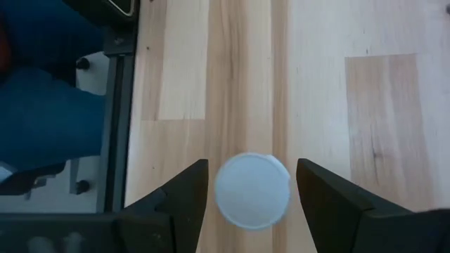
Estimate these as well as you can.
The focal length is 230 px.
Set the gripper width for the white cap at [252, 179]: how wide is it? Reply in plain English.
Probably around 0.027 metres.
